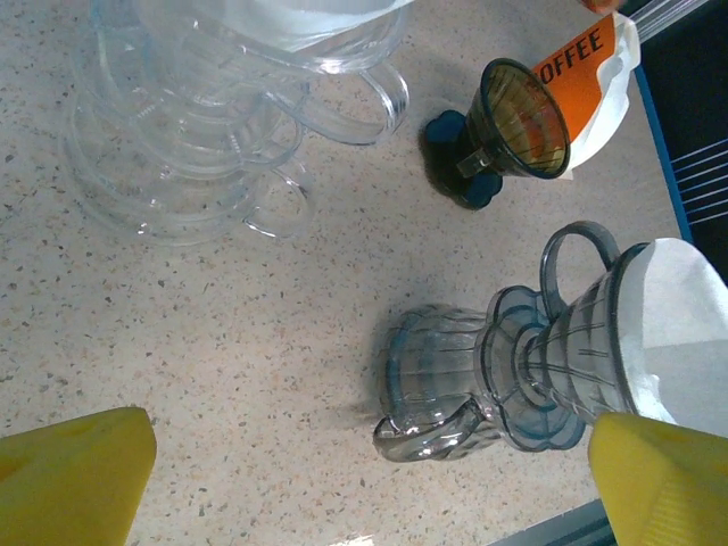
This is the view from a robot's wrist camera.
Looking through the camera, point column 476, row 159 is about 12.9 in away.
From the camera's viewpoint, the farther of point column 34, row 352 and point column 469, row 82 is point column 469, row 82.
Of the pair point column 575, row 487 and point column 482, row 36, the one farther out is point column 482, row 36.
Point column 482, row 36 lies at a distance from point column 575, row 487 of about 18.8 in.
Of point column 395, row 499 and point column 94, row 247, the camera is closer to point column 94, row 247.
